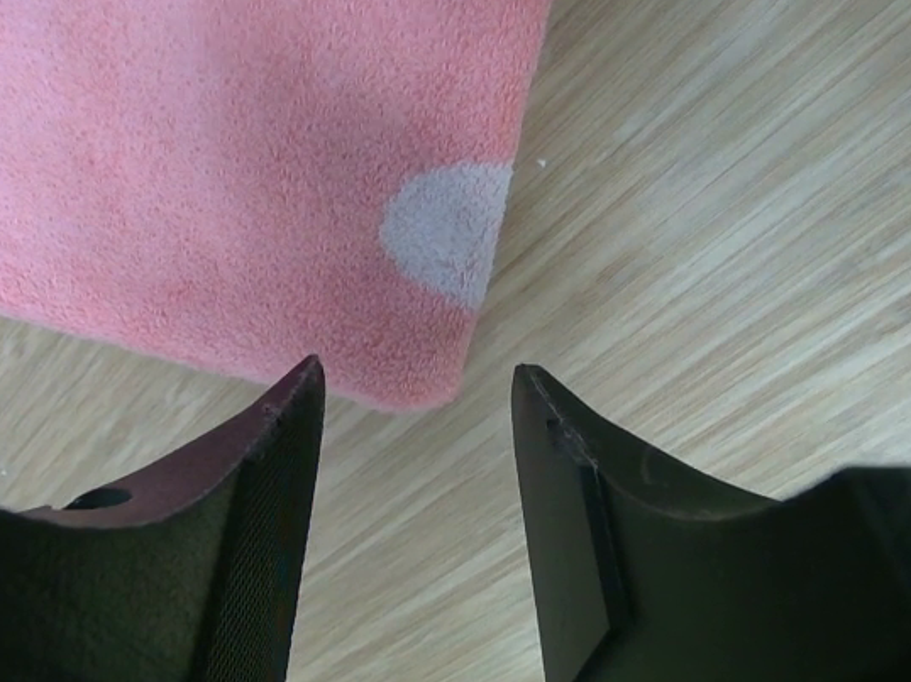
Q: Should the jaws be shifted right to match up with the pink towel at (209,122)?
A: nope
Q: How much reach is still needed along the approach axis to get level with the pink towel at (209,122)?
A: Still 4.2 centimetres.
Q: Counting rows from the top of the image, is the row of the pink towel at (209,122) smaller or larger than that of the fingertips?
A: The row number is smaller for the pink towel at (209,122).
